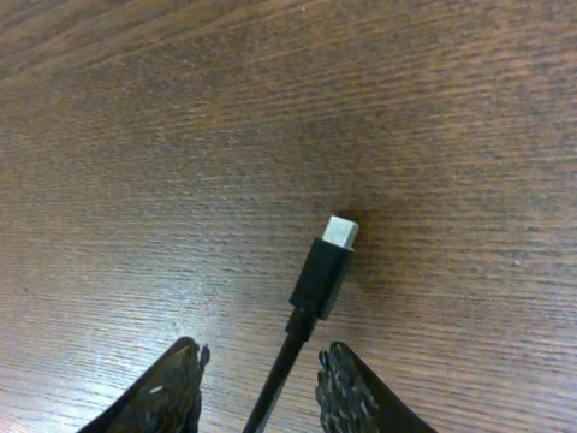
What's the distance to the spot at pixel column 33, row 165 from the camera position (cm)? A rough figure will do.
~15 centimetres.
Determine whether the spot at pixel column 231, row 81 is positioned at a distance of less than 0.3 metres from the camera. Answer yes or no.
Yes.
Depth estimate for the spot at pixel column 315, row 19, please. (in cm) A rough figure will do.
~9 centimetres.
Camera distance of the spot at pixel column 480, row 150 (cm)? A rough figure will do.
~9 centimetres.
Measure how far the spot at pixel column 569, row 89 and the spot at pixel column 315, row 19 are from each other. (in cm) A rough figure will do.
~6 centimetres.
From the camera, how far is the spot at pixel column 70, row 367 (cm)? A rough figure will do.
~18 centimetres.
